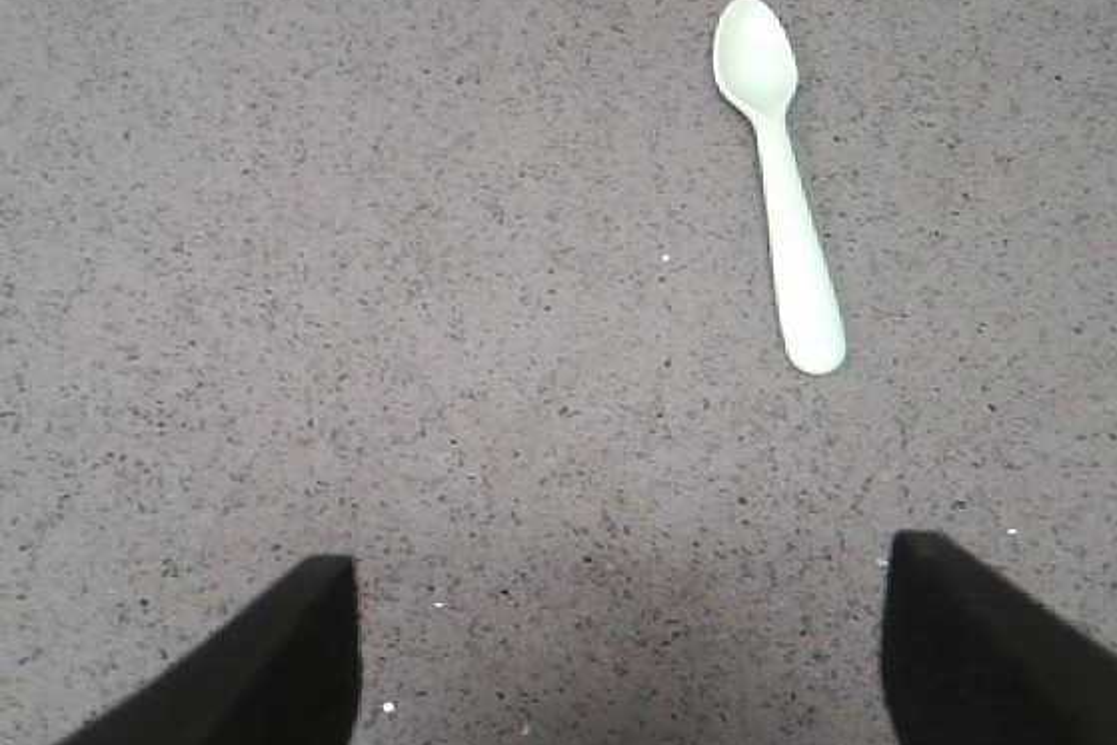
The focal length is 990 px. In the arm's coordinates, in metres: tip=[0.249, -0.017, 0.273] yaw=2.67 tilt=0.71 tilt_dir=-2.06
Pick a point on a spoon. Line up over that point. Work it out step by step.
Spoon: pixel (756, 76)
Where the gripper would land: (593, 664)
Offset right in the picture: about 0.060 m
Offset up in the picture: about 0.218 m
Picture right, in the arm's axes = (cos(yaw), sin(yaw)) = (cos(2.67), sin(2.67)) = (-0.891, 0.454)
Picture up, in the arm's axes = (-sin(yaw), cos(yaw)) = (-0.454, -0.891)
Move = offset right * picture right + offset up * picture up = 0.060 * (-0.891, 0.454) + 0.218 * (-0.454, -0.891) = (-0.152, -0.167) m
New position = tip + move = (0.249, -0.017) + (-0.152, -0.167) = (0.097, -0.184) m
Distance to move = sqrt((-0.152)^2 + (-0.167)^2) = 0.226 m
Lined up before moving (within 0.02 m)? 0.226 >= 0.02, so no
